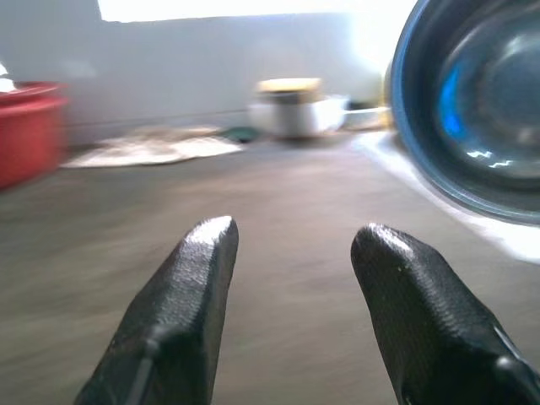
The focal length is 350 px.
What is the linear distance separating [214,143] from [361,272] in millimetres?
624

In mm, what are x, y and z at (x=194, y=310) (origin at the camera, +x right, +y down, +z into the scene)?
(-14, 19, 60)

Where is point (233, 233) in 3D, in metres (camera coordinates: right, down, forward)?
(-0.011, 0.009, 0.094)

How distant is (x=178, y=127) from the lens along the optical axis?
743 millimetres

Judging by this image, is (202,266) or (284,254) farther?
(284,254)

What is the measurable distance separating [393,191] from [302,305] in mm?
263

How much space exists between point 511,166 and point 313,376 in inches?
5.47

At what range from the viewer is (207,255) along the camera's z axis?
0.072 metres

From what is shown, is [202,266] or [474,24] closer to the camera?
[202,266]

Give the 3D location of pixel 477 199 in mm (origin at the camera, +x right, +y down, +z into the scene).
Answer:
(99, -1, 165)

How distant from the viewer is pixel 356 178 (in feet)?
1.594

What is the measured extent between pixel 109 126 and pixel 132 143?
6.8cm

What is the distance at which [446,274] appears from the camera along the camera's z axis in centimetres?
6.9

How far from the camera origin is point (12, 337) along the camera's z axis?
0.196 m

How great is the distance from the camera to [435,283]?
66mm

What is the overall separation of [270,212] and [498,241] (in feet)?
0.713

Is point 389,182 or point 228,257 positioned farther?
point 389,182

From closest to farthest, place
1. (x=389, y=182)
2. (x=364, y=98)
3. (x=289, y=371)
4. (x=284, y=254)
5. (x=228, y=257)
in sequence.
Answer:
(x=228, y=257) < (x=289, y=371) < (x=284, y=254) < (x=389, y=182) < (x=364, y=98)

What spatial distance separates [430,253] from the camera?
77 mm

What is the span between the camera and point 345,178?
489 mm

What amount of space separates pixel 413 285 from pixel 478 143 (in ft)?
0.451

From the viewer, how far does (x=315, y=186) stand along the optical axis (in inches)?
18.32

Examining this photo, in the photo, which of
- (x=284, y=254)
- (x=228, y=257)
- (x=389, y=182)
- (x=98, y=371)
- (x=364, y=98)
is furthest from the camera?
(x=364, y=98)
